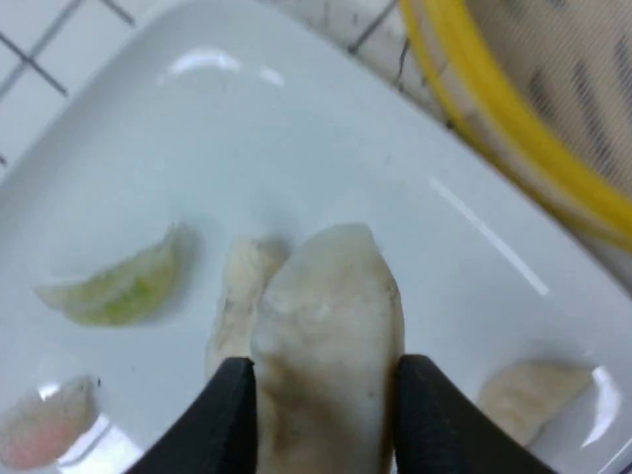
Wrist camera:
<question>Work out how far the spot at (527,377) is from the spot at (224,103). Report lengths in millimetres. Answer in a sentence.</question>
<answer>The distance of the spot at (527,377) from the spot at (224,103) is about 144 mm.</answer>
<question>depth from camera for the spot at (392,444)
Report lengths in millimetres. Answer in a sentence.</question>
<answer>The camera is separated from the spot at (392,444) by 109 mm.</answer>
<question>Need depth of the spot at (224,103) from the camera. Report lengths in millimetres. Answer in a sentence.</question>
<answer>The camera's distance to the spot at (224,103) comes out to 209 mm.</answer>
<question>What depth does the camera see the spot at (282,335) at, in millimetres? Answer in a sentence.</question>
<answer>The range from the camera to the spot at (282,335) is 108 mm.</answer>
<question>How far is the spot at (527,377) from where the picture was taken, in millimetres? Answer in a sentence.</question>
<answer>The range from the camera to the spot at (527,377) is 214 mm.</answer>
